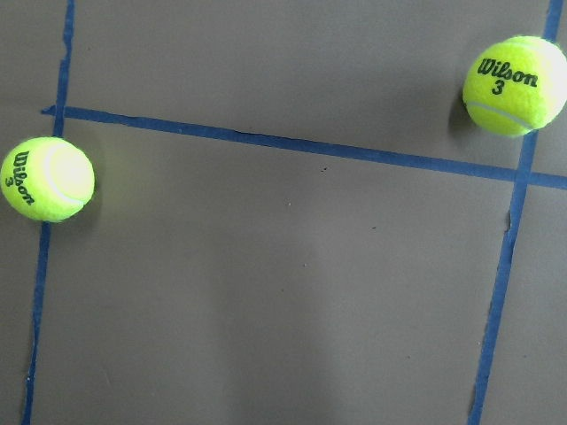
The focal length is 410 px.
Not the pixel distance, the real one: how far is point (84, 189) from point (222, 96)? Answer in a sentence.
Point (84, 189) and point (222, 96) sit about 13.8 centimetres from each other.
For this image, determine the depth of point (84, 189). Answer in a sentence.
The z-distance from the camera to point (84, 189) is 33.6 centimetres.
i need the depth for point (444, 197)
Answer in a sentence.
The z-distance from the camera to point (444, 197) is 33.9 centimetres.
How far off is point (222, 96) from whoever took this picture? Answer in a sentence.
The z-distance from the camera to point (222, 96) is 35.3 centimetres.
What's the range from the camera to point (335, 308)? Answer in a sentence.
Point (335, 308) is at a depth of 35.5 centimetres.
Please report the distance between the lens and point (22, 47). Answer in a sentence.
The range from the camera to point (22, 47) is 36.9 centimetres.
